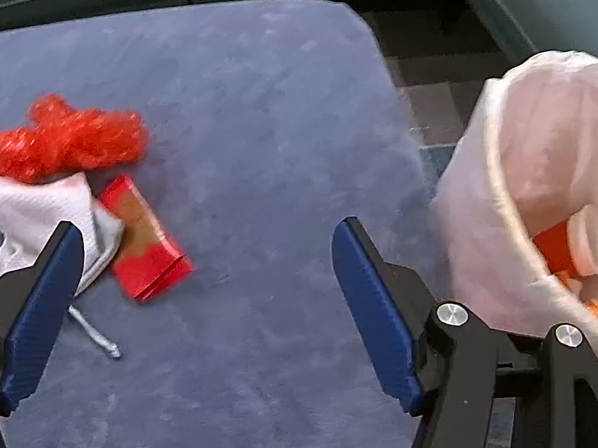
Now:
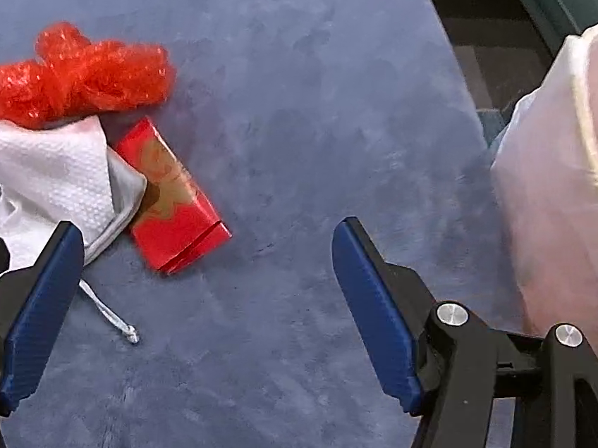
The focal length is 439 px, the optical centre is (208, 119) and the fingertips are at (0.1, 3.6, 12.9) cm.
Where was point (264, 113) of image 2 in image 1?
[225, 165]
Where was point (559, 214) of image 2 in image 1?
[478, 239]
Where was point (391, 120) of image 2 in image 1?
[336, 166]
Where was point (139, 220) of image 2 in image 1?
[119, 258]
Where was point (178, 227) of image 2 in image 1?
[150, 262]
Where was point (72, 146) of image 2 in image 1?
[63, 198]
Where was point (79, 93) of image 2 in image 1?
[66, 154]
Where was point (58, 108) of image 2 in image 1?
[49, 167]
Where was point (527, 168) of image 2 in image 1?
[456, 200]
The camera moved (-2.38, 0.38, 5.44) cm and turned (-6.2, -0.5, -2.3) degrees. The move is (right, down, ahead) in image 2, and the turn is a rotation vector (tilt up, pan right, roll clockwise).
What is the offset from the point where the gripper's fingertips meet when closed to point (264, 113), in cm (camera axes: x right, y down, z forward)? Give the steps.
Same point in image 1: (225, 165)
Lens distortion: small
With the camera's turn undone = (225, 165) rotated by (6.2, 0.5, 2.3) degrees = (228, 118)
Parallax in x = 228 - 264 = -36 px
Pixels from centre = 228 - 208 = 20 px
Depth = (focal length * move right - pixels from centre * move ahead) / parallax = (439 * (-2.38) - 20 * 5.44) / (-36) = (-1044.82 - 108.8) / (-36) = -1153.62 / (-36) = 32.0 cm
Right of the camera = (x - centre x) * depth / focal length = (264 - 208) * 32.0 / 439 = 4.1 cm
Down from the camera = (y - centre y) * depth / focal length = (113 - 119) * 32.0 / 439 = -0.4 cm
Offset = (right, down, depth) - fingertips = (4.1, -0.4, 32.0) - (0.1, 3.6, 12.9) = (4.0, -4.0, 19.1) cm
Between the fingers? no
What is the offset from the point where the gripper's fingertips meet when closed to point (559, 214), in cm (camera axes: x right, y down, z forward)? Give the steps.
Same point in image 1: (478, 239)
Lens distortion: too large to triangulate
Estimated depth: about 16.8 cm
Right of the camera: about 18.1 cm
Down from the camera: about 4.9 cm
Offset = (right, down, depth) - fingertips = (18.1, 4.9, 16.8) - (0.1, 3.6, 12.9) = (18.0, 1.3, 3.9) cm
Between the fingers? no
